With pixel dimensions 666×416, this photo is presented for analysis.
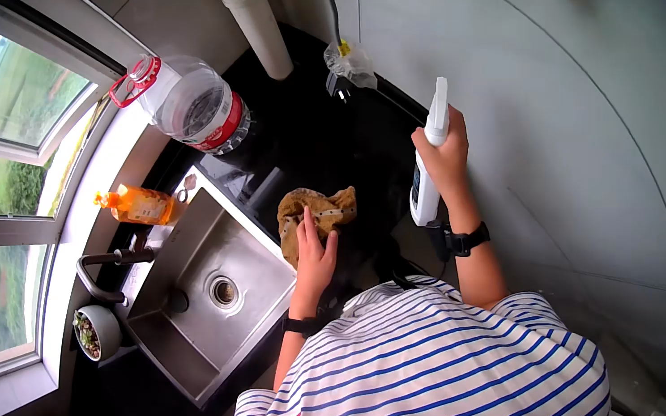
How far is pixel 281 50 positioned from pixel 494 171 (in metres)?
0.573

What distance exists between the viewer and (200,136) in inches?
21.04

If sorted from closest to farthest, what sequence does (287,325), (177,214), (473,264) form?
(473,264) → (287,325) → (177,214)

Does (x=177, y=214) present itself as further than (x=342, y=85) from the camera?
Yes

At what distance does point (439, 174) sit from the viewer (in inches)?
14.45

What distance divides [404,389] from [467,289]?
240 mm

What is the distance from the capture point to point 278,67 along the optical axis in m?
0.632

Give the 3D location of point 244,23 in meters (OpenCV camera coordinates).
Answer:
(-0.185, -0.396, 0.465)

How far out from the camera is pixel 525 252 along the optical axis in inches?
23.43

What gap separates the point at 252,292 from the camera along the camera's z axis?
838 millimetres

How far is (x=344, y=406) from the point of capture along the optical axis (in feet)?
0.624

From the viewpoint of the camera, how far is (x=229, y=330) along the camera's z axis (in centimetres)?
82.8

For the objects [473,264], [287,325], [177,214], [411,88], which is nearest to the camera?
[473,264]

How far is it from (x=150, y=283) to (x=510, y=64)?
1109mm

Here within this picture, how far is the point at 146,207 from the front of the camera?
58.4cm

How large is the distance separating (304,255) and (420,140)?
27.1 cm

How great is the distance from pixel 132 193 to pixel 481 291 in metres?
0.739

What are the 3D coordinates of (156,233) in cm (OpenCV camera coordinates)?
(-53.5, 6.4, 70.7)

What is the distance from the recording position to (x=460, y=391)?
0.164 meters

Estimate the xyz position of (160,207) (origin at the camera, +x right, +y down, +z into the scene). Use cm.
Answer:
(-46.0, -1.2, 63.2)

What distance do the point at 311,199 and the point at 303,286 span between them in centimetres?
22.7

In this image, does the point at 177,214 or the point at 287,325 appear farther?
the point at 177,214
